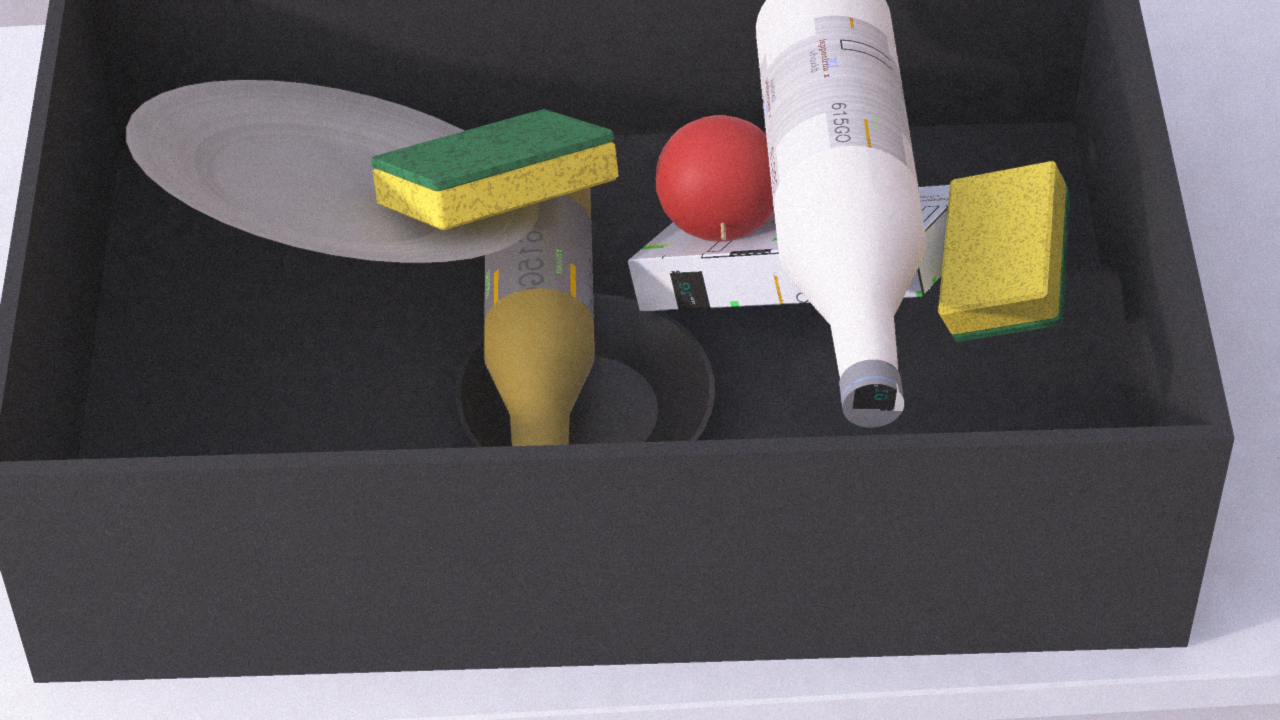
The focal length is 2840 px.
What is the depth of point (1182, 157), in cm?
172.1
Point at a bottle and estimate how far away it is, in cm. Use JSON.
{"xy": [542, 320], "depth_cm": 152.5}
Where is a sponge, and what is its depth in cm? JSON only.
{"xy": [1005, 252], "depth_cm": 150.3}
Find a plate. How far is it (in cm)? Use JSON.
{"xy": [302, 168], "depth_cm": 156.6}
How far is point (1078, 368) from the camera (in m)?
1.61
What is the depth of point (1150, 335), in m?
1.51
